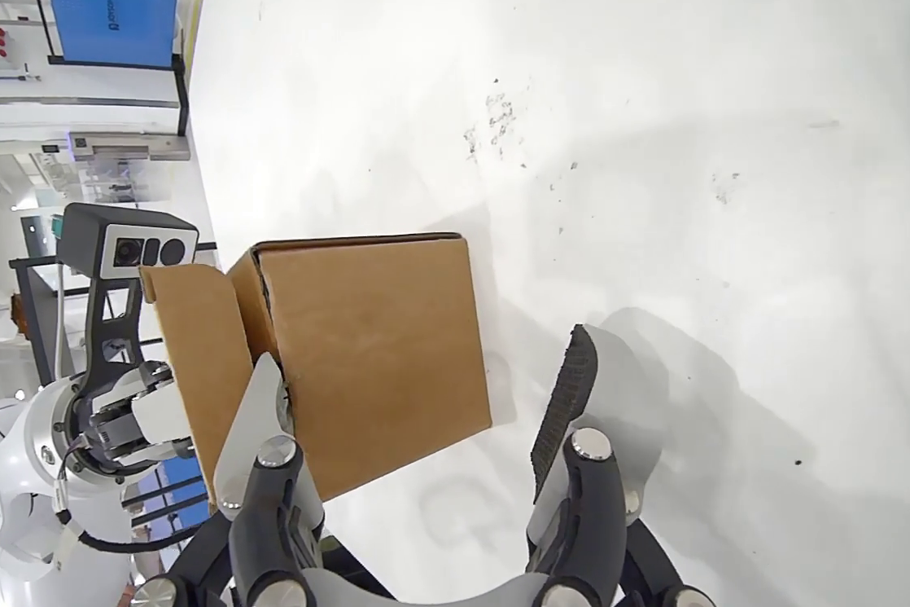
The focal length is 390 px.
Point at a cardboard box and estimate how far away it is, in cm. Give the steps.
Position in the image: (369, 327)
Opposite edges: (179, 387), (481, 345)
Span in pixels = sqrt((481 - 179)^2 + (387 - 345)^2) = 305 px
Physical span ≈ 10.6 cm
Distance from the camera = focal length * physical span / span in pixels = 390 * 10.6 / 305 = 13.6 cm
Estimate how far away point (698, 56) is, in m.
0.081
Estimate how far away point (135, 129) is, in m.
2.961
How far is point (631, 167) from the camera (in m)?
0.099
